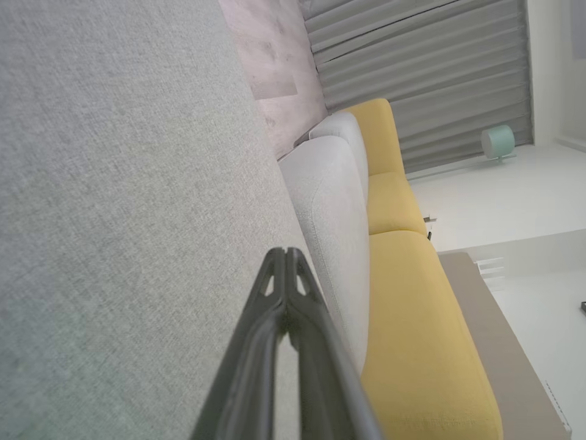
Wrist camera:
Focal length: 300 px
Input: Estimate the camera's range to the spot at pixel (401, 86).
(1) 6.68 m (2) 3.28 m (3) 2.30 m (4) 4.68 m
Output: 2
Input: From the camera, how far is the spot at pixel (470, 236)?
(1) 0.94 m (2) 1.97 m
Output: 2
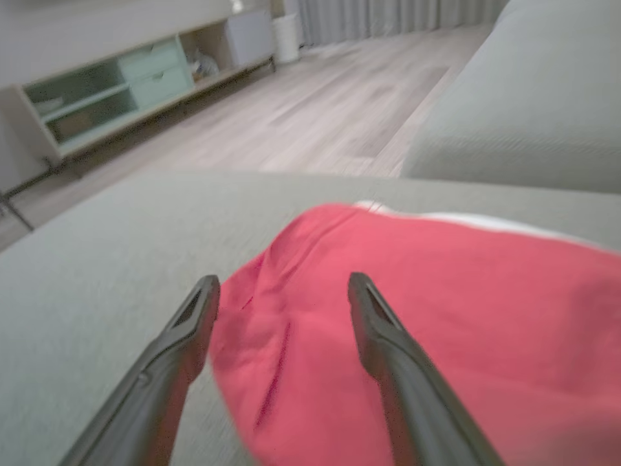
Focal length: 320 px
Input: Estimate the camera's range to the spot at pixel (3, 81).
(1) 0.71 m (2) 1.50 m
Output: 2
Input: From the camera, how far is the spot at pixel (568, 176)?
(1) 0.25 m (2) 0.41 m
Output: 2
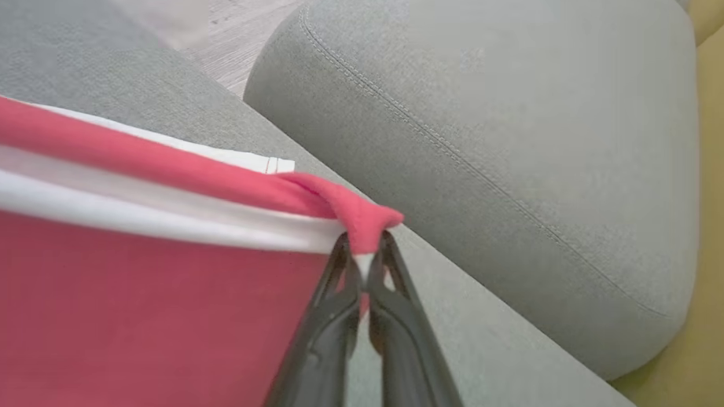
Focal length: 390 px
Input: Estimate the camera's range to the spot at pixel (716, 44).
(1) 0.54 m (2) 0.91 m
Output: 2
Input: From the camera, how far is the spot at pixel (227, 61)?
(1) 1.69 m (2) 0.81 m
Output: 2
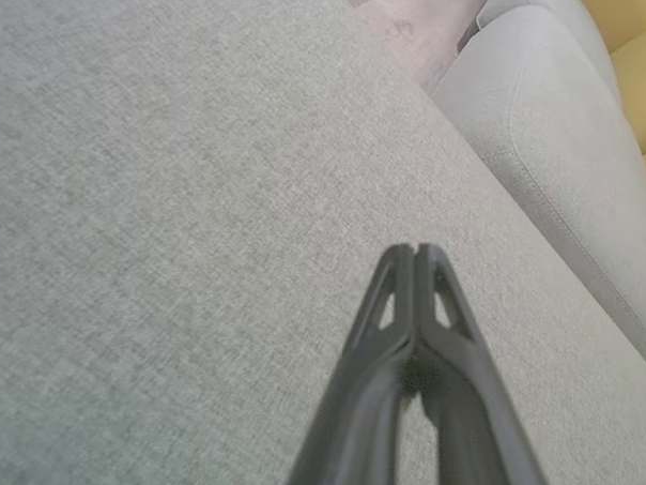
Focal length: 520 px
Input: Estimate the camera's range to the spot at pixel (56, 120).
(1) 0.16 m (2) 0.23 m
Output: 1
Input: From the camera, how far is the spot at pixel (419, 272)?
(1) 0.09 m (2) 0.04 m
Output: 1
